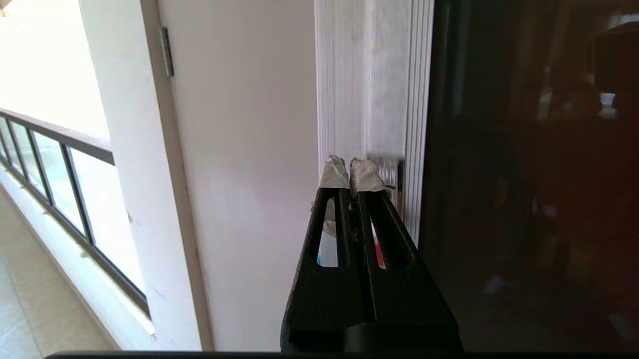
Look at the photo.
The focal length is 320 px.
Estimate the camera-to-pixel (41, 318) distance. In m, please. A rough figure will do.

2.0m

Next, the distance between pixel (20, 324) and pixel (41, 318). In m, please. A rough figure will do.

0.1m

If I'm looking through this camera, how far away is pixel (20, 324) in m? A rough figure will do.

2.0m

